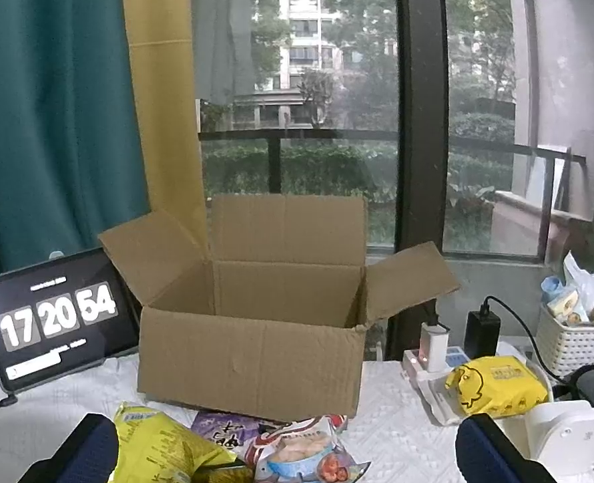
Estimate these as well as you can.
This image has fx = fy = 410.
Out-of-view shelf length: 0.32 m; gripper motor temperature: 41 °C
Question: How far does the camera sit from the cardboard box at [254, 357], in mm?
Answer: The cardboard box at [254, 357] sits about 437mm away.

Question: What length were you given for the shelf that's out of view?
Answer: 0.32 m

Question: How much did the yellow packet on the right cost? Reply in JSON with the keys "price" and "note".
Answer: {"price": null, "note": "The price can't be told from the photo."}

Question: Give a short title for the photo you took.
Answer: Open carton and snacks by a window

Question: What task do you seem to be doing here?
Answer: I seem to be packing the snack bags into the open box.

